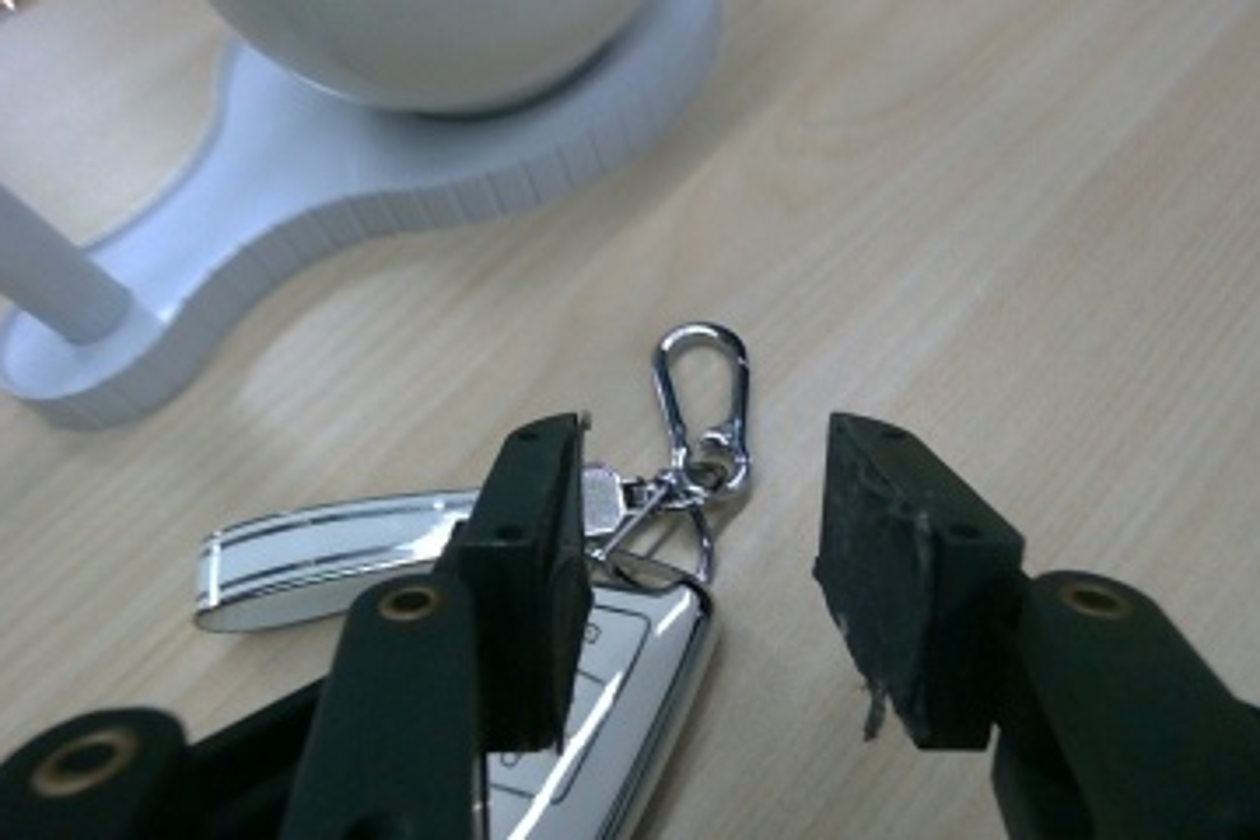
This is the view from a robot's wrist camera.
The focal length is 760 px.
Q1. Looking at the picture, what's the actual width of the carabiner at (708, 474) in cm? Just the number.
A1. 1.7

